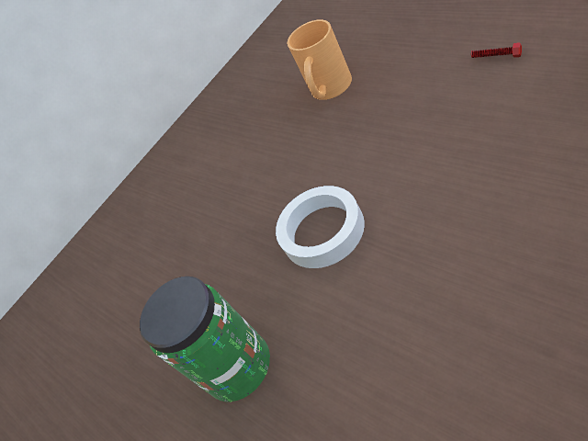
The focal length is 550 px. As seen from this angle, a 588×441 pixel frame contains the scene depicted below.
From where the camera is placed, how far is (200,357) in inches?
19.64

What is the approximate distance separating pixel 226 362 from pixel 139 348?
197 millimetres

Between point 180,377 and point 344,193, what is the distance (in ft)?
0.926

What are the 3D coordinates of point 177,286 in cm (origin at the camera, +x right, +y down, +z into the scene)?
(-11.0, 6.2, 52.0)

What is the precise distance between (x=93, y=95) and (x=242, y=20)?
322mm

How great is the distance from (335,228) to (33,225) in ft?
1.514

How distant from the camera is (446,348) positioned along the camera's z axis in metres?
0.518

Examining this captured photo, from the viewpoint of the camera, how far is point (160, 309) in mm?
511

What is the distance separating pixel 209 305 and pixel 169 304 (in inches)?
1.65

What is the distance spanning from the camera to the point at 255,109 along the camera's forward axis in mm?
878

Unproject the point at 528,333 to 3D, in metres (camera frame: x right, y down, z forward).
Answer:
(0.210, 0.101, 0.496)

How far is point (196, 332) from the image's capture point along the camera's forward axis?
48.4cm

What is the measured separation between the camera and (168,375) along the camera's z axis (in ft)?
2.064

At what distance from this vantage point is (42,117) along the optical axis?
0.785 meters

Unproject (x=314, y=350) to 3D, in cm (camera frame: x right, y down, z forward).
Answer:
(2.1, 13.5, 57.3)

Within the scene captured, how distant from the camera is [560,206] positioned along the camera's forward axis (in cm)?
55.9

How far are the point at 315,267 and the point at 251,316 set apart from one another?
0.092 m

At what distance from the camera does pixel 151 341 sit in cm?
49.2
